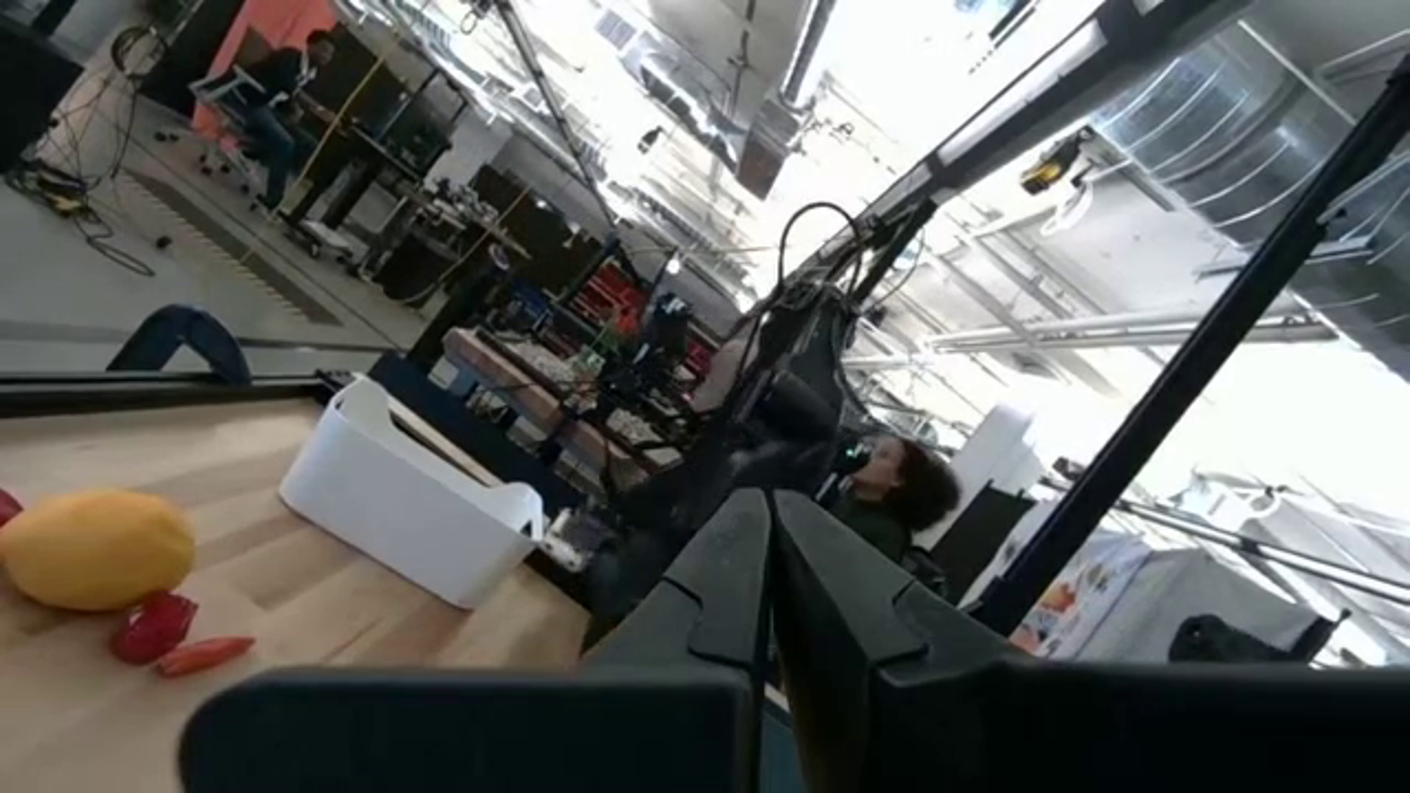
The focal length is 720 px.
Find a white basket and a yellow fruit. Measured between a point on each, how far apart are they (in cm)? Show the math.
White basket: pixel (452, 529), depth ≈ 55.2 cm
Yellow fruit: pixel (95, 547), depth ≈ 31.7 cm
Gap across the image ≈ 8.4 cm
Depth gap = 55.2 − 31.7 = 23.5 cm
Distance = √(gap across the image² + depth gap²) = √(8.4² + 23.5²) = 25.0 cm
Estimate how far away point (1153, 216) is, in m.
3.282
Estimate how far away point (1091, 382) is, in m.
4.573
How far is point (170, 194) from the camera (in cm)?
388.1
